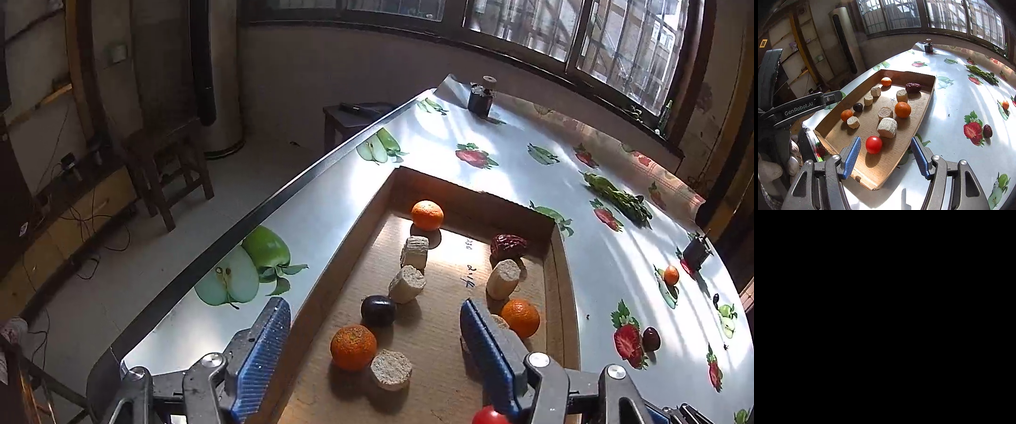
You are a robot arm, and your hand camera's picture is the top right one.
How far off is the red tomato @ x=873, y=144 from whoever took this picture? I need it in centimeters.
15.7 cm

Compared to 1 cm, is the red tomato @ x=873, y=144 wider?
yes

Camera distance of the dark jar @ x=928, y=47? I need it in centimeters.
49.4 cm

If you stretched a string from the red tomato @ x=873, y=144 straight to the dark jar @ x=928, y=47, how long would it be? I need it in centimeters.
65.0 cm

